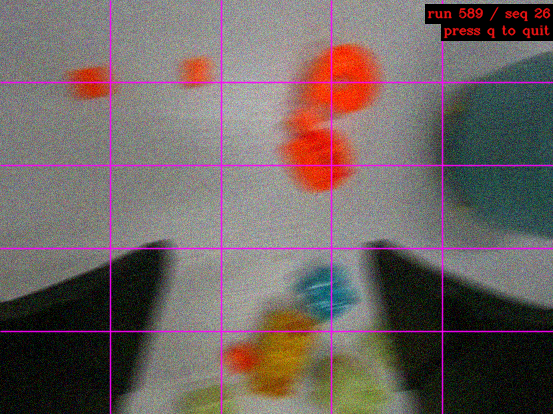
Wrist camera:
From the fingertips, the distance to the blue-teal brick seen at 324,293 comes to 11.3 cm.
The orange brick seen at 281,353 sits 12.3 cm from the gripper's fingertips.
